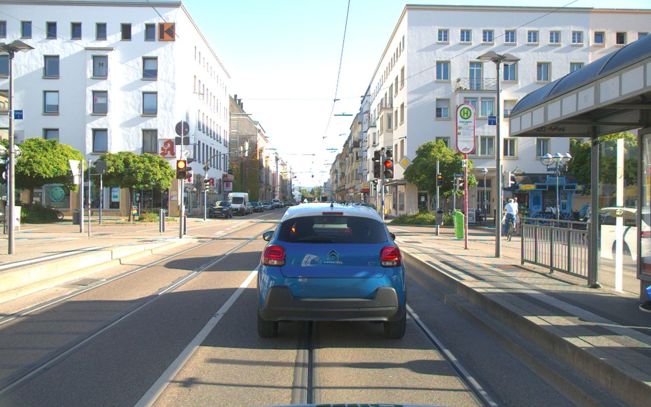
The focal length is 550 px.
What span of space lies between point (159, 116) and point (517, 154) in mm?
31699

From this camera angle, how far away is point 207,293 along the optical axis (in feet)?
29.6

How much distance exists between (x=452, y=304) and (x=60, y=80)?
48125 millimetres

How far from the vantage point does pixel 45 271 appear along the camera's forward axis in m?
9.83

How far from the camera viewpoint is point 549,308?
6.14 metres

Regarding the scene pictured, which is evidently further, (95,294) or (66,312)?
(95,294)

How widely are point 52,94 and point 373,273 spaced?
1949 inches

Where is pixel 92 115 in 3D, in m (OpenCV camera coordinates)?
(-20.62, -6.95, 47.32)

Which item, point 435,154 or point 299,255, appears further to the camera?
point 435,154

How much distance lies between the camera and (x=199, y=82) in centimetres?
5586

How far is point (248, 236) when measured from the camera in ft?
79.6

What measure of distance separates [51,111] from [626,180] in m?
54.2

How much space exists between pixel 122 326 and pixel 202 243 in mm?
13919

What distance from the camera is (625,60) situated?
18.0 ft

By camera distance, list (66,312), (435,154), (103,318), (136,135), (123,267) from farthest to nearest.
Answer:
(136,135), (435,154), (123,267), (66,312), (103,318)

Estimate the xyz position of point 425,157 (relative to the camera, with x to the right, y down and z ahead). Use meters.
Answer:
(6.87, -2.94, 39.98)

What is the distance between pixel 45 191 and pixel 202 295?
4481cm

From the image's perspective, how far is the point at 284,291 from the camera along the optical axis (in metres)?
5.88

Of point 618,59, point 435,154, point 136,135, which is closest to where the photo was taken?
point 618,59

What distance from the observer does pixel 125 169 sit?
38.0 meters

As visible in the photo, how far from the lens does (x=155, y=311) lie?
24.9 ft

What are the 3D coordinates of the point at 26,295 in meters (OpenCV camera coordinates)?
(-4.84, 1.45, 8.70)

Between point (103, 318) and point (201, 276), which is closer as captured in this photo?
point (103, 318)
